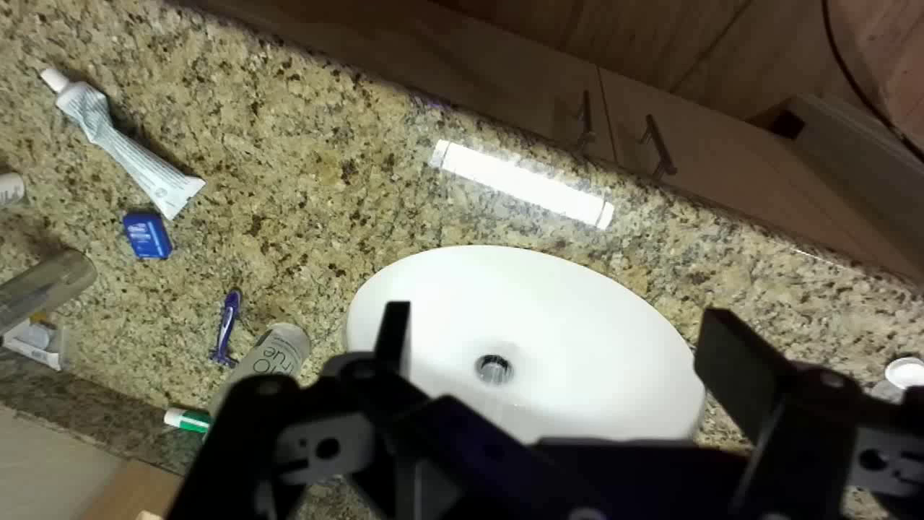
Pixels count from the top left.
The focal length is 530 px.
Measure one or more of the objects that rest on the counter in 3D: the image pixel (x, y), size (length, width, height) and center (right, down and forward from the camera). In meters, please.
1. toothpaste tube: [170, 189], [0.171, 0.048, 0.029], [-0.339, -0.122, 0.531] m
2. blue dental floss box: [146, 234], [0.054, 0.037, 0.018], [-0.347, -0.028, 0.592] m

